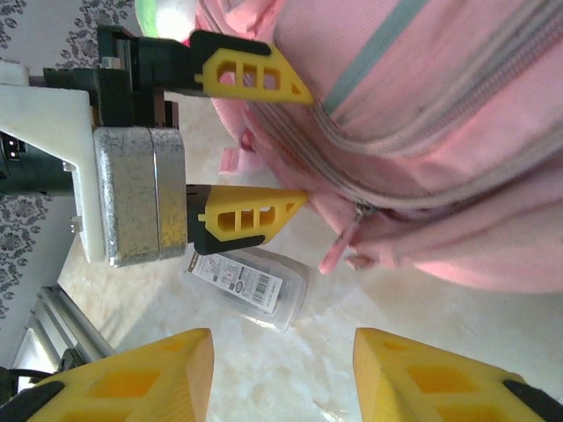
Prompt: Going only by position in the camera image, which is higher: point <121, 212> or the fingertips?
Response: point <121, 212>

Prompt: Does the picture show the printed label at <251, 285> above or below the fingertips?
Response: above

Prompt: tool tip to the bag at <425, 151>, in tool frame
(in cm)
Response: 6.4 right / 3.1 up / 8.1 forward

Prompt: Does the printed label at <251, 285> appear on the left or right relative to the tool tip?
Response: left

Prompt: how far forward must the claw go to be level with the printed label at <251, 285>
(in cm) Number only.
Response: 14.0

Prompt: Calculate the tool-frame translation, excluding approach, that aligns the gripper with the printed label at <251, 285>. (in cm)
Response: 2.3 left / 8.6 down

